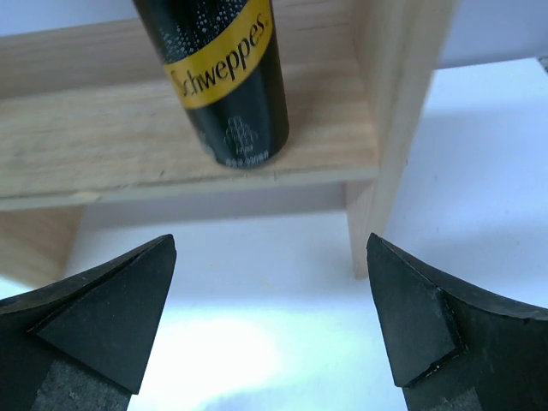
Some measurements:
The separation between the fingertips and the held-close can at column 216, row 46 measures 8.6 centimetres.
